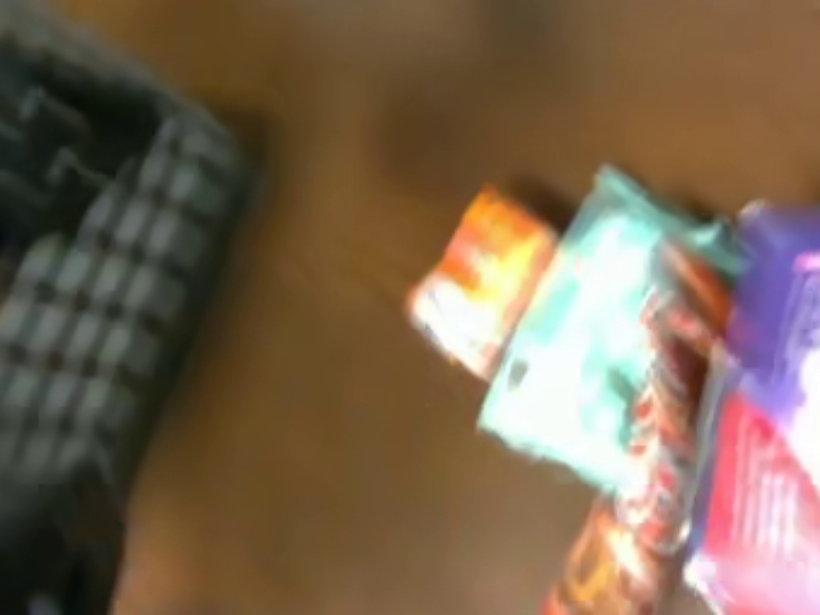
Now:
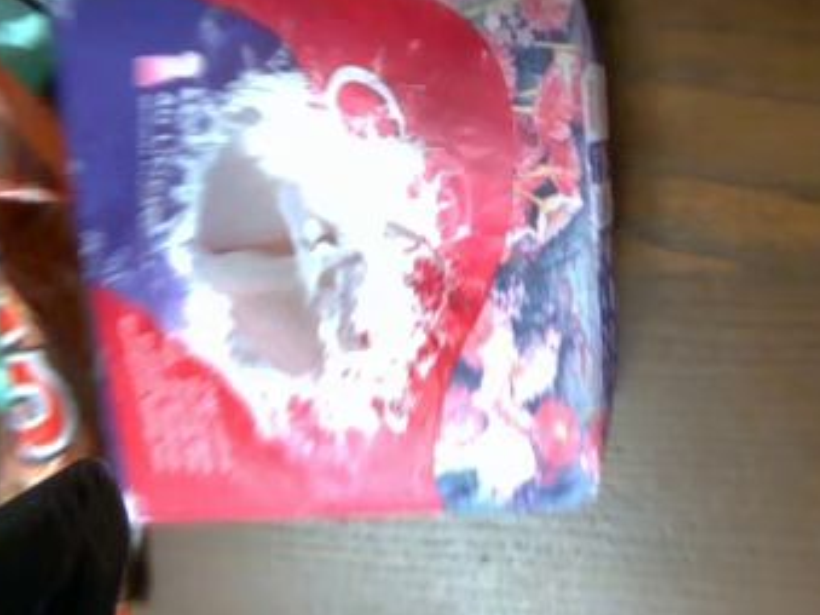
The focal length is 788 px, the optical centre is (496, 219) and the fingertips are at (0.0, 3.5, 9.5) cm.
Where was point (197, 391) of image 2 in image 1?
[783, 484]
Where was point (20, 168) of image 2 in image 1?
[688, 312]
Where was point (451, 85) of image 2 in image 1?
out of view
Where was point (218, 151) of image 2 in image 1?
out of view
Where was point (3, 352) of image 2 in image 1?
[633, 435]
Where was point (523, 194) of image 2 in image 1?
out of view
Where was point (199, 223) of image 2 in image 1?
out of view
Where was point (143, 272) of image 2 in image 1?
[770, 385]
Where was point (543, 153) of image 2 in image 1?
out of view
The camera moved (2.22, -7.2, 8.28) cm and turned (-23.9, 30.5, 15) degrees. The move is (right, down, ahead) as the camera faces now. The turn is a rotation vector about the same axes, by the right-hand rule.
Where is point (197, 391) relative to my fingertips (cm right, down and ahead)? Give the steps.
Match in image 1: (783, 484)
Lens distortion: small
Corrected for the turn = (783, 484) rotated by (23.9, -30.5, -15) degrees = (358, 115)
Parallax in y = 115 − 391 = -276 px
Pixels from centre = 115 − 219 = -104 px
Depth = (focal length × move down − pixels from centre × move ahead) ÷ parallax = (788 × (-7.2) − (-104) × 8.28) ÷ (-276) = (-5673.6 − (-861.12)) ÷ (-276) = -4812.48 ÷ (-276) = 17.4 cm
Right of the camera = (x − centre x) × depth ÷ focal length = (197 − 496) × 17.4 ÷ 788 = -6.6 cm
Down from the camera = (y − centre y) × depth ÷ focal length = (391 − 219) × 17.4 ÷ 788 = 3.8 cm
Offset = (right, down, depth) − fingertips = (-6.6, 3.8, 17.4) − (0.0, 3.5, 9.5) = (-6.6, 0.3, 7.9) cm
Between the fingers? no
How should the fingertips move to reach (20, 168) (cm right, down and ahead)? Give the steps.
Match in image 1: (688, 312)
Lens distortion: small
Corrected for the turn = (688, 312) rotated by (23.9, -30.5, -15) degrees = (227, -28)
Parallax in x = 227 − 20 = 207 px
Pixels from centre = 227 − 496 = -269 px
Depth = (focal length × move right − pixels from centre × move ahead) ÷ parallax = (788 × 2.22 − (-269) × 8.28) ÷ 207 = (1749.36 − (-2227.32)) ÷ 207 = 3976.68 ÷ 207 = 19.2 cm
Right of the camera = (x − centre x) × depth ÷ focal length = (20 − 496) × 19.2 ÷ 788 = -11.6 cm
Down from the camera = (y − centre y) × depth ÷ focal length = (168 − 219) × 19.2 ÷ 788 = -1.2 cm
Offset = (right, down, depth) − fingertips = (-11.6, -1.2, 19.2) − (0.0, 3.5, 9.5) = (-11.6, -4.7, 9.7) cm
Between the fingers? no
